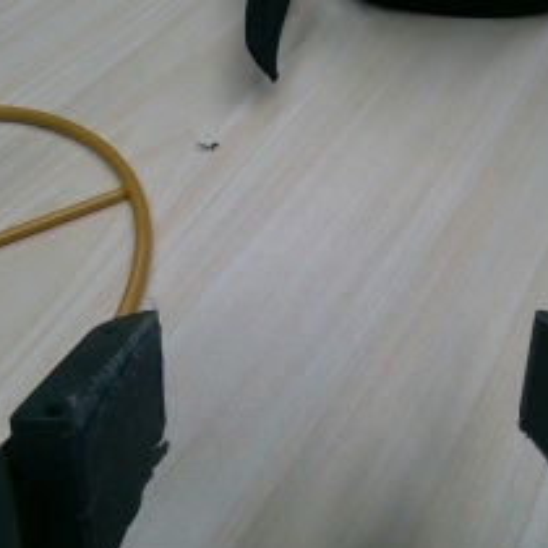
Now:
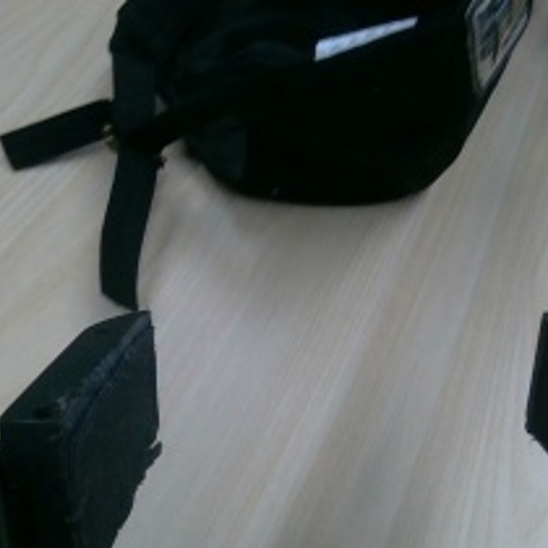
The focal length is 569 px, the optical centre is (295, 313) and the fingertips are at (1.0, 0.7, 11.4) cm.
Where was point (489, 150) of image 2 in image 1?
out of view
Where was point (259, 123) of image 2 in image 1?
out of view
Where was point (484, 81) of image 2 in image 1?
out of view
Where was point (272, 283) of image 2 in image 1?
[392, 97]
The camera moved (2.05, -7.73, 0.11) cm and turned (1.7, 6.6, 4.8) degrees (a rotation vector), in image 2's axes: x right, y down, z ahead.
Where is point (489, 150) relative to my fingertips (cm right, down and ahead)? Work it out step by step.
Match in image 1: out of view, so can't triangulate
Estimated depth ≈ 27.4 cm
Right of the camera = (x - centre x) · depth / focal length = (489 - 295) · 27.4 / 569 = 9.3 cm
Down from the camera = (y - centre y) · depth / focal length = (150 - 313) · 27.4 / 569 = -7.8 cm
Offset = (right, down, depth) - fingertips = (9.3, -7.8, 27.4) - (1.0, 0.7, 11.4) = (8.3, -8.5, 16.0) cm
Between the fingers? no
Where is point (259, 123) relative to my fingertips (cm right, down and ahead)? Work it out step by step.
Match in image 1: out of view, so can't triangulate
Estimated depth ≈ 21.3 cm
Right of the camera = (x - centre x) · depth / focal length = (259 - 295) · 21.3 / 569 = -1.3 cm
Down from the camera = (y - centre y) · depth / focal length = (123 - 313) · 21.3 / 569 = -7.1 cm
Offset = (right, down, depth) - fingertips = (-1.3, -7.1, 21.3) - (1.0, 0.7, 11.4) = (-2.3, -7.8, 9.9) cm
Between the fingers? no
